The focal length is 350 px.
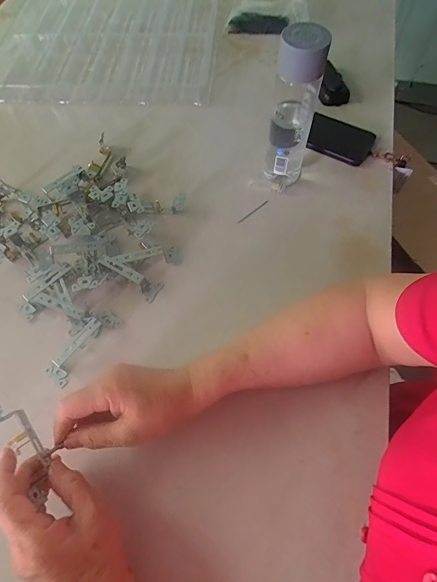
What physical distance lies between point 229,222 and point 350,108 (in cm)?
35.3

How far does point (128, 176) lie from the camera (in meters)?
0.57

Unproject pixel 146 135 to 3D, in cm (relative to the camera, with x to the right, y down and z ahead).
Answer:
(-12.6, -27.2, 61.0)

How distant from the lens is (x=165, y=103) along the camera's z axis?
639 mm

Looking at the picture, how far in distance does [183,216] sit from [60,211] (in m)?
0.18

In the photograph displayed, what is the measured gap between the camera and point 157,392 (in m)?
0.33

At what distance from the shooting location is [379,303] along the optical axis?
13.86 inches

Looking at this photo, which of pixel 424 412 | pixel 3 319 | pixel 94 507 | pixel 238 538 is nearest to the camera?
pixel 424 412

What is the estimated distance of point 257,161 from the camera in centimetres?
55.3

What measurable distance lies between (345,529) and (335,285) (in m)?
0.25

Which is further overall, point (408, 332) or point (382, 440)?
point (382, 440)

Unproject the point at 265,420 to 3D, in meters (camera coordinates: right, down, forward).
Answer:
(0.051, 0.143, 0.385)

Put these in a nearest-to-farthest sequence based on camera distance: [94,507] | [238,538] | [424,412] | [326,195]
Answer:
[424,412], [94,507], [238,538], [326,195]

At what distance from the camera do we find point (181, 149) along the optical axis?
59.1cm

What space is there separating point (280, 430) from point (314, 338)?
4.38 inches

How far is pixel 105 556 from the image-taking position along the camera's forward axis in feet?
0.95

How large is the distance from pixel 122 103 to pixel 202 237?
336mm

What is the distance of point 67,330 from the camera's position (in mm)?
452

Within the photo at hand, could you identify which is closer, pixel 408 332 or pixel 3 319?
pixel 408 332

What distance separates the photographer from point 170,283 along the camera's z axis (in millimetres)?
475

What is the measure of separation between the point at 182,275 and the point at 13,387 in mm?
249

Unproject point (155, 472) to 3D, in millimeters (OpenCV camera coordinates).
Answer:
(-66, 191, 366)

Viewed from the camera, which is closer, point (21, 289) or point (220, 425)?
point (220, 425)
